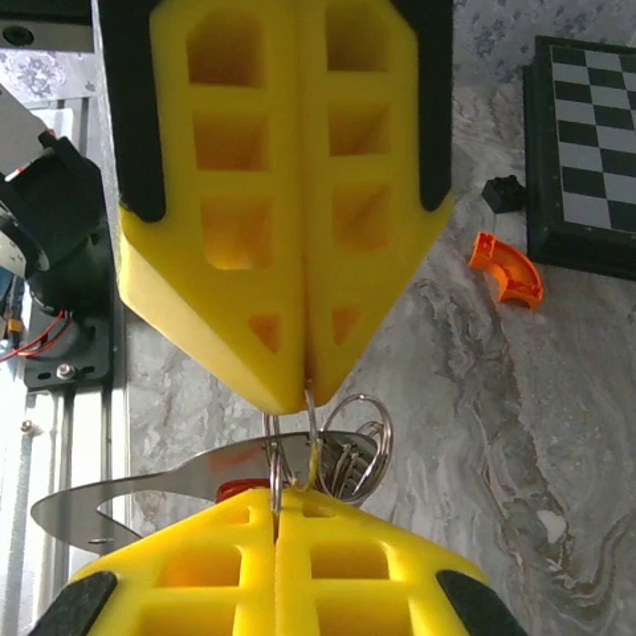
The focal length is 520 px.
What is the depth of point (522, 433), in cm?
39.8
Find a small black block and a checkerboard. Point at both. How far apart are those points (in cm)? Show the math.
Small black block: at (504, 195), depth ≈ 52.6 cm
Checkerboard: at (607, 109), depth ≈ 57.1 cm
Gap in the image plane ≈ 17.4 cm
Depth gap = 57.1 − 52.6 = 4.5 cm
Distance = √(gap in the image plane² + depth gap²) = √(17.4² + 4.5²) = 18.0 cm
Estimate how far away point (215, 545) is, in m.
0.072
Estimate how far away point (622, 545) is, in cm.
35.2
